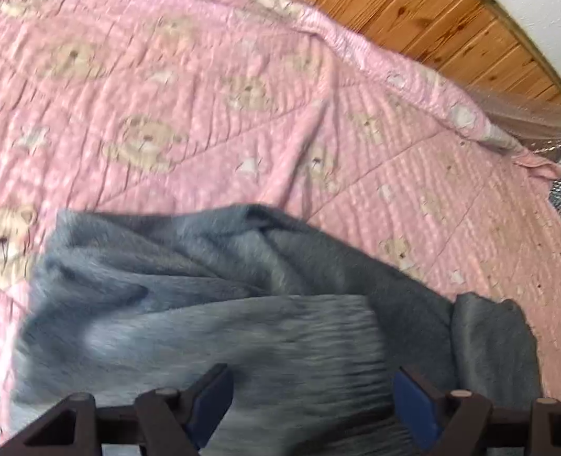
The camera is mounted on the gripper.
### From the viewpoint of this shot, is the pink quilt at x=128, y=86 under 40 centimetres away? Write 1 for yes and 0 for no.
1

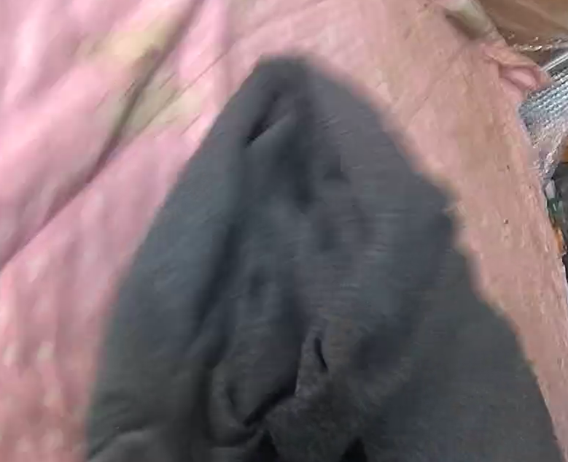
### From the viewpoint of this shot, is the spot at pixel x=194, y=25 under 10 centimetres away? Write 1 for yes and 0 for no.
0

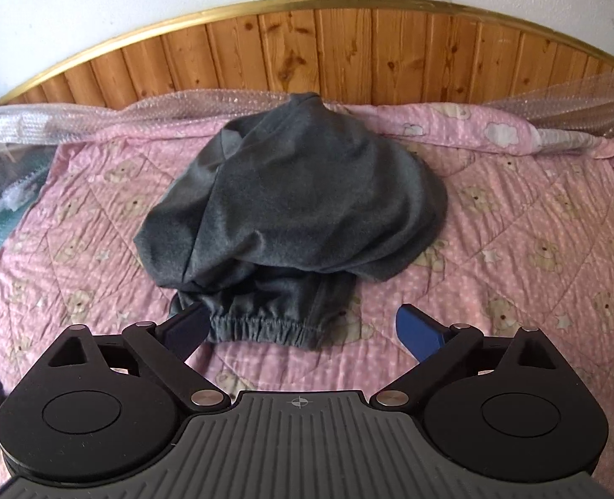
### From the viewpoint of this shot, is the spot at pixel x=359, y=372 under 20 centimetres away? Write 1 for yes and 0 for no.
0

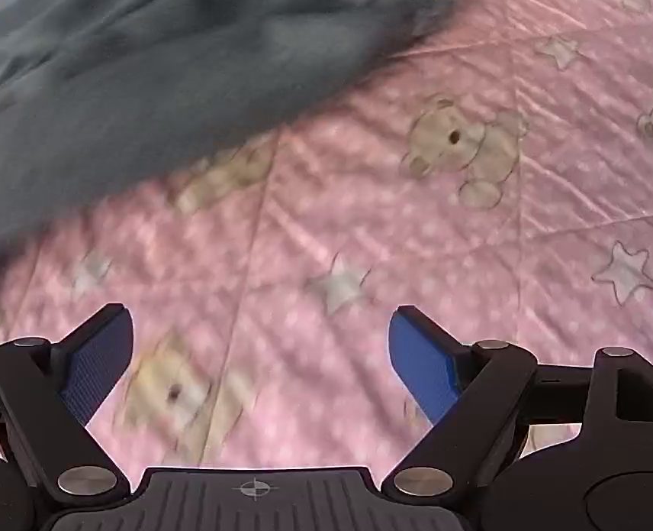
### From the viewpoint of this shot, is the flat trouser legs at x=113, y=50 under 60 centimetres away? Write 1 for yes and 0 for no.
1

